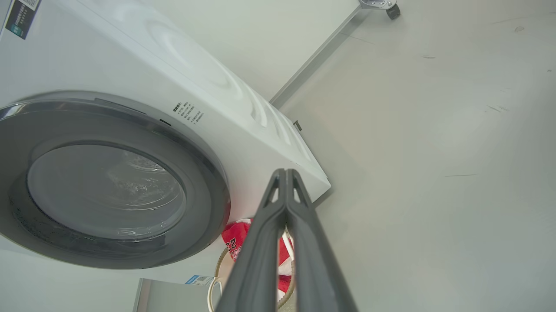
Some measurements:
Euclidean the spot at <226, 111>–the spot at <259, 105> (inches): 10.9
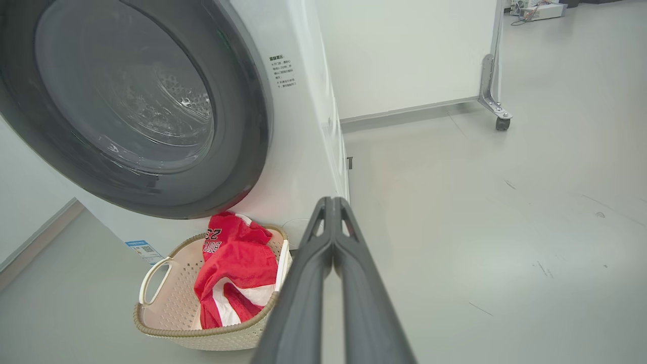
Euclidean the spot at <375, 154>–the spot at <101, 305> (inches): 35.4
